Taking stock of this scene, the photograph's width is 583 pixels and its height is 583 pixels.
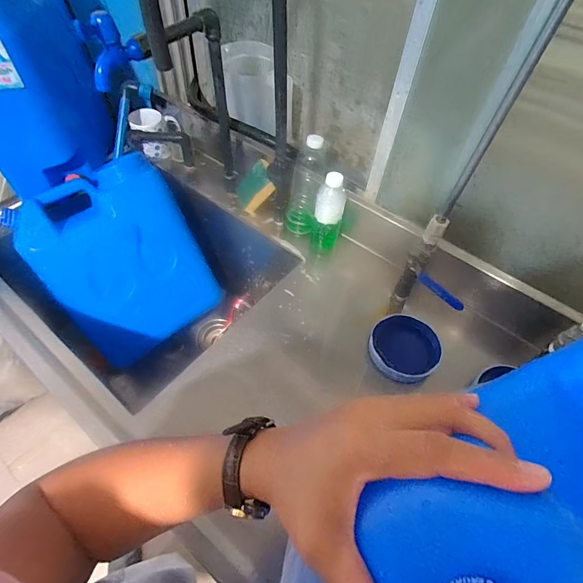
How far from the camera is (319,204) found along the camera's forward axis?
0.683 m

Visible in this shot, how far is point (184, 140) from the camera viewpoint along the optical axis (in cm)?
87.0

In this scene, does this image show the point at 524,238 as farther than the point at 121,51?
No

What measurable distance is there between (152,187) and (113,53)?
32.5 centimetres

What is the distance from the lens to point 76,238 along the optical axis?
0.728m

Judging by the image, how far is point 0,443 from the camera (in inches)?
54.43

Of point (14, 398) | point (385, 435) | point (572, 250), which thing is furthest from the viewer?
point (14, 398)

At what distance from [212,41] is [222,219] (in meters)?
0.416

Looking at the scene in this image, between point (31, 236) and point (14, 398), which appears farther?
point (14, 398)

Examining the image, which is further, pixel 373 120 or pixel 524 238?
pixel 373 120

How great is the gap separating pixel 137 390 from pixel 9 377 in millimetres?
522

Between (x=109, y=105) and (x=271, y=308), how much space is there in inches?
26.53

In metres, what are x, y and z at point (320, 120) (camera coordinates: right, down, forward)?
(0.068, -0.394, 0.822)

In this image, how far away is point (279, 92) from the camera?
1.880 feet

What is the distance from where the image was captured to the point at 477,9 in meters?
0.505

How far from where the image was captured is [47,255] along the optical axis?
0.707 metres

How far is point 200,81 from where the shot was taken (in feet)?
3.266

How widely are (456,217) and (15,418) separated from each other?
1677 mm

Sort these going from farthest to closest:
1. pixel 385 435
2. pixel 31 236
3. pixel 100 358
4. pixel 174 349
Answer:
pixel 174 349
pixel 100 358
pixel 31 236
pixel 385 435

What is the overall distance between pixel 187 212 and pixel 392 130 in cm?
53.5

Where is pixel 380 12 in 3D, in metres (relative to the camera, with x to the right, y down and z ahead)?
(0.154, -0.483, 0.618)

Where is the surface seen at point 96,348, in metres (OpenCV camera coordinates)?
(-0.488, 0.143, 0.895)

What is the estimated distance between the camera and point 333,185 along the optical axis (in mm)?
662
